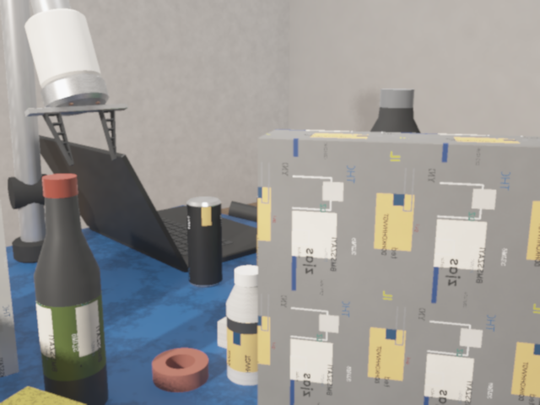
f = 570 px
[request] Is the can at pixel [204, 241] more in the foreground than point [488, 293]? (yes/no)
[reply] No
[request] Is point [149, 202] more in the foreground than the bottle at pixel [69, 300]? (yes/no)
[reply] No
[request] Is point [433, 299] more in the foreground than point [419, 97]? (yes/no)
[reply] Yes
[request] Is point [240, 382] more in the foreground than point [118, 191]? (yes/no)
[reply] Yes
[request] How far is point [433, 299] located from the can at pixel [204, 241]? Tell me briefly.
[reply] roughly 526 millimeters
